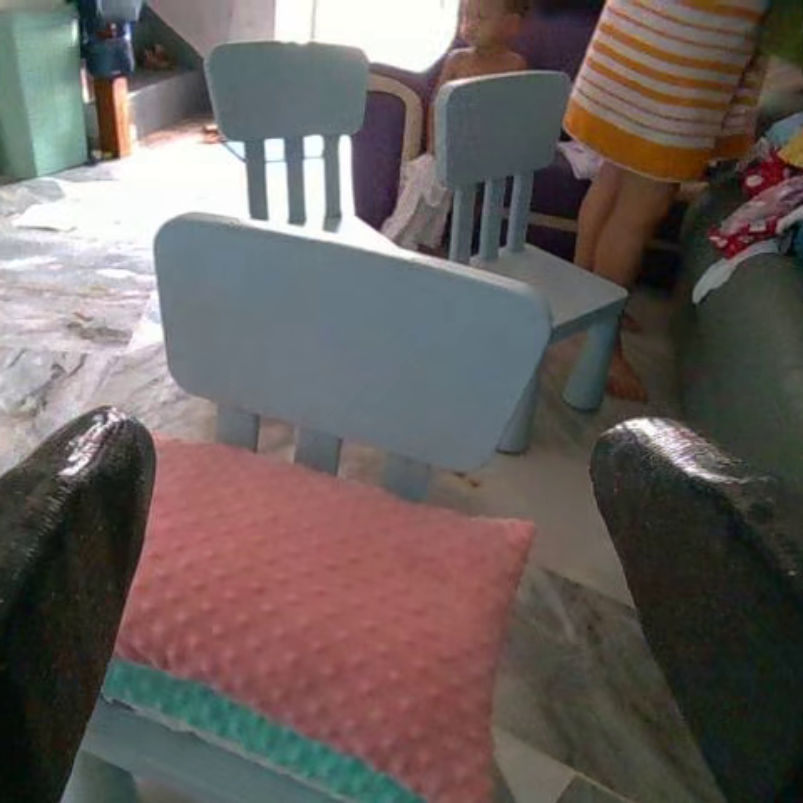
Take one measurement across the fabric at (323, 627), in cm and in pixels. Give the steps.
Real size ~ 21.2 cm
Opposite edges: (297, 732), (360, 486)
Size in the image = sqrt((360 - 297)**2 + (732 - 486)**2) = 254 px
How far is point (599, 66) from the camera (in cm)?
142.0
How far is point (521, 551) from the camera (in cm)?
57.8
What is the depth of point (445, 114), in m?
1.191
